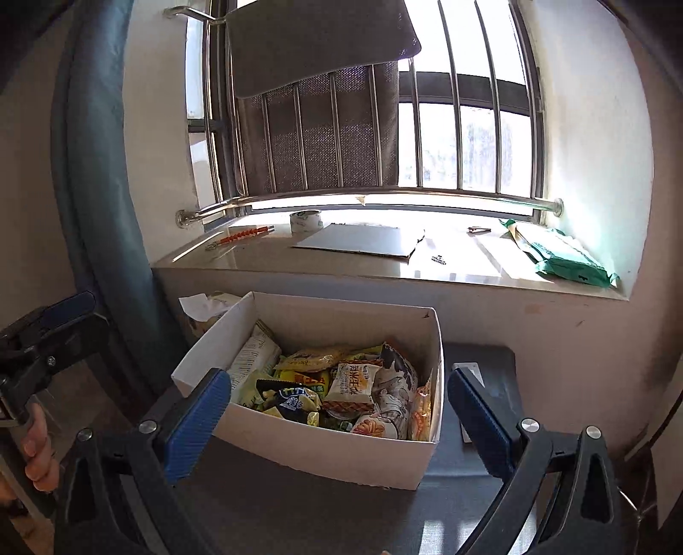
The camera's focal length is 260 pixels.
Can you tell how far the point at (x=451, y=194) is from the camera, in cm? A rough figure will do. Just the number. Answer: 70
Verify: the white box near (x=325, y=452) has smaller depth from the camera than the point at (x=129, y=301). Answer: Yep.
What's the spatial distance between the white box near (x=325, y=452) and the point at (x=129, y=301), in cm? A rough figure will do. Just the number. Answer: 62
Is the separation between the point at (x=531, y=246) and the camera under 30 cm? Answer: Nope.
